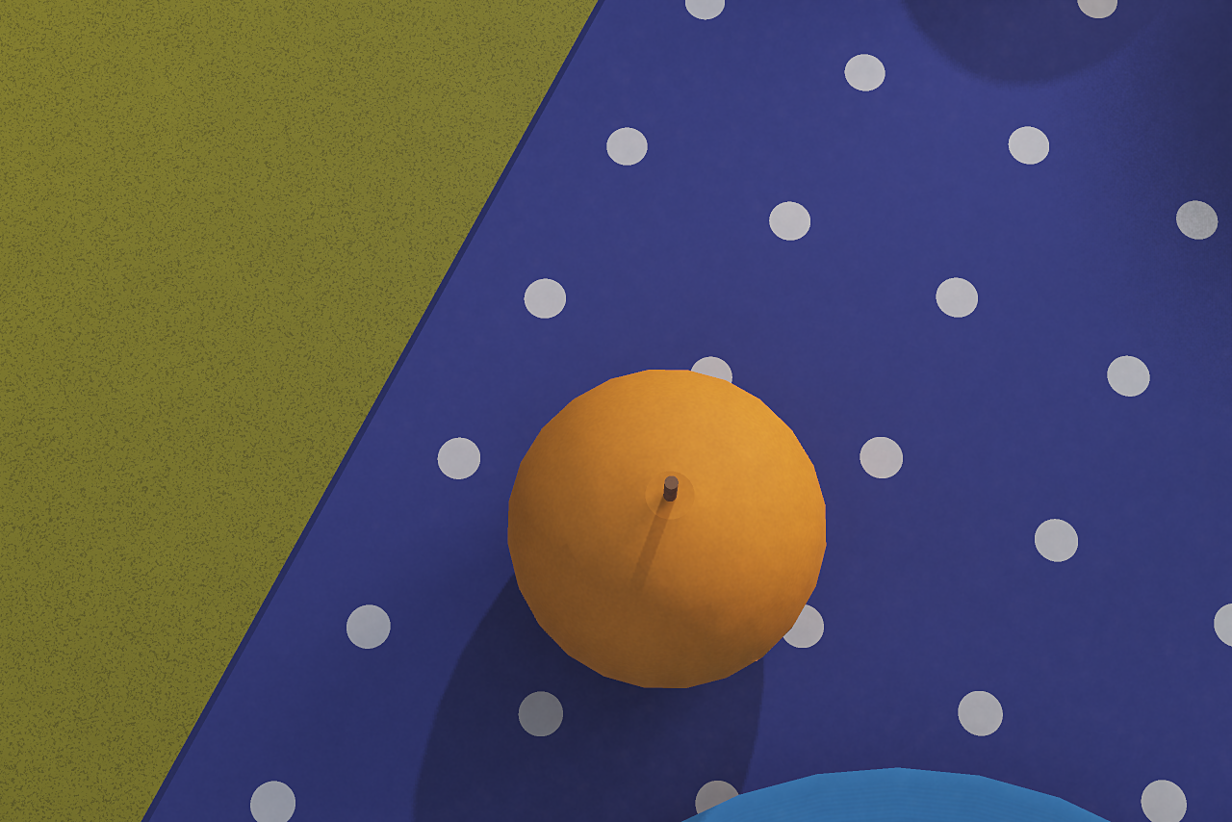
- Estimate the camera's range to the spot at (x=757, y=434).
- About 33.5 cm.
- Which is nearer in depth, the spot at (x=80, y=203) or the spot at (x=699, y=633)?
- The spot at (x=699, y=633) is closer to the camera.
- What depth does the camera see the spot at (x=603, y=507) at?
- Approximately 32.7 cm.
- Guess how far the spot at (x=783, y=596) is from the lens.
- Close to 33.4 cm.
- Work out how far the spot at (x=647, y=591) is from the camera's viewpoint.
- 32.5 cm or so.
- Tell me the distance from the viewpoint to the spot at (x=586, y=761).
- Roughly 37.1 cm from the viewpoint.
